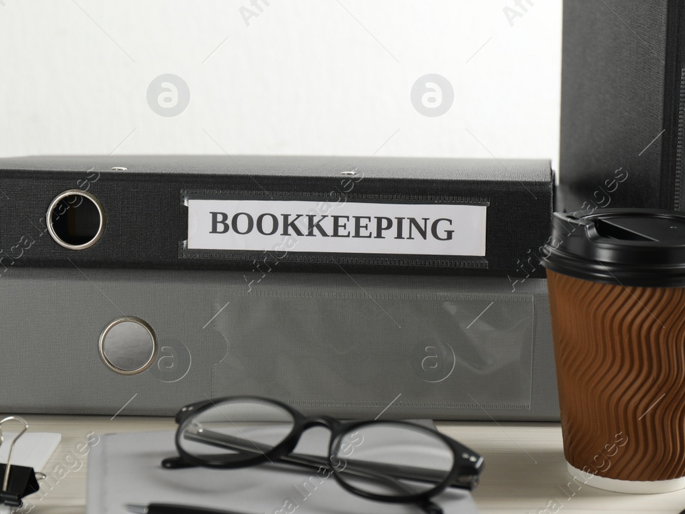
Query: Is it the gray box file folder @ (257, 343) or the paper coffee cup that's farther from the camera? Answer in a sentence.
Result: Of the gray box file folder @ (257, 343) and the paper coffee cup, the one with the larger depth is the gray box file folder.
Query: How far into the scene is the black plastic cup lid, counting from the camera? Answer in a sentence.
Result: The z-distance from the camera to the black plastic cup lid is 52.5 centimeters.
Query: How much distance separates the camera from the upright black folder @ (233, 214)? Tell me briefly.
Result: The upright black folder @ (233, 214) sits 61.9 centimeters from the camera.
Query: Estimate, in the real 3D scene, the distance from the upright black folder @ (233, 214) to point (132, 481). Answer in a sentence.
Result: The actual distance between the upright black folder @ (233, 214) and point (132, 481) is close to 14.8 centimeters.
